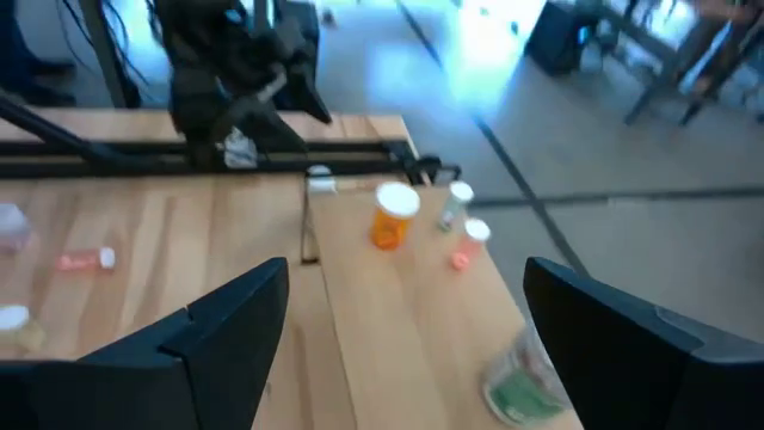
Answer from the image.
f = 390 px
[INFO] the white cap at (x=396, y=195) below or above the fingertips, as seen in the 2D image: above
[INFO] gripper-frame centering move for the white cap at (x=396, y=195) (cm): 0.7 to the right; 7.1 down
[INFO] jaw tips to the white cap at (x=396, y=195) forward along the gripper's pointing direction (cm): 28.7
